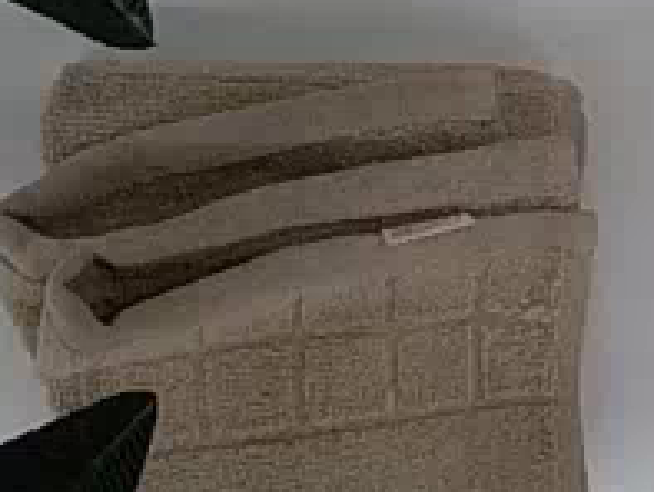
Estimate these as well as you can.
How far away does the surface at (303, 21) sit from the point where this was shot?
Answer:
about 0.245 m
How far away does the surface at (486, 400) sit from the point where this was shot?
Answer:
about 0.238 m
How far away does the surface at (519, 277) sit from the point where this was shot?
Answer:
about 0.226 m
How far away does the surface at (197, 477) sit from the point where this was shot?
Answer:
about 0.226 m
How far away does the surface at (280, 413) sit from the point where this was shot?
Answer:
about 0.228 m
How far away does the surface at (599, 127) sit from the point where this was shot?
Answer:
about 0.259 m
